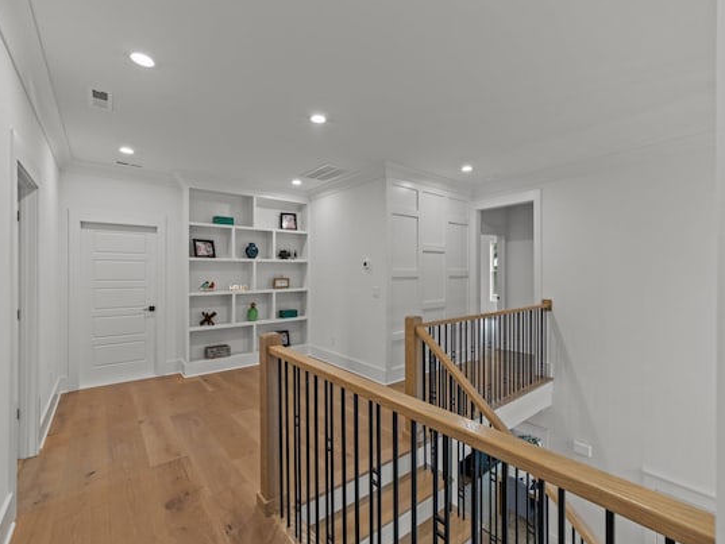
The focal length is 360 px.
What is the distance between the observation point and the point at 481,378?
3.96m

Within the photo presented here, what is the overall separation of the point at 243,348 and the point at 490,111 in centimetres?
446

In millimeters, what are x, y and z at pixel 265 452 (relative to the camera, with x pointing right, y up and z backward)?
(-567, -1062, -2109)

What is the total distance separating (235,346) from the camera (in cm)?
529

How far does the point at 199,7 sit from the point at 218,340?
4232 millimetres

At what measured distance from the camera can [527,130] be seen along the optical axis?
327 centimetres

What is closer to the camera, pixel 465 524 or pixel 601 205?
pixel 465 524

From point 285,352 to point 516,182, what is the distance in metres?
4.20

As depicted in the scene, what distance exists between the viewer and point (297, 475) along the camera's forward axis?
204 centimetres

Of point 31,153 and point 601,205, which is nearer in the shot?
point 31,153

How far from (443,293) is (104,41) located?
4.17 m

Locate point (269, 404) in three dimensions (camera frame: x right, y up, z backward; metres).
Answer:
(-0.55, -0.78, -2.12)

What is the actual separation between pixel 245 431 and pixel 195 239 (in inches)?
113

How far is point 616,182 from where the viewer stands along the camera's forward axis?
3.92m

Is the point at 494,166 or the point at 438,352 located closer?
the point at 438,352

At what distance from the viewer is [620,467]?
3.84 m

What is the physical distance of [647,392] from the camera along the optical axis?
3672 millimetres

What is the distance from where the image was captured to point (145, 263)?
15.2 ft

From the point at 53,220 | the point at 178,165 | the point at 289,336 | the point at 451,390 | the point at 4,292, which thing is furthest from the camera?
the point at 289,336

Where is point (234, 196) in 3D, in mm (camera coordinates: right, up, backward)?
(-1874, 1107, -5290)

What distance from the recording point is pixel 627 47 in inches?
81.0

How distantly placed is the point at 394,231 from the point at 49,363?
12.2 feet

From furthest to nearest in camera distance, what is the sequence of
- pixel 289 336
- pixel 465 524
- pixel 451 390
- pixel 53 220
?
1. pixel 289 336
2. pixel 53 220
3. pixel 451 390
4. pixel 465 524
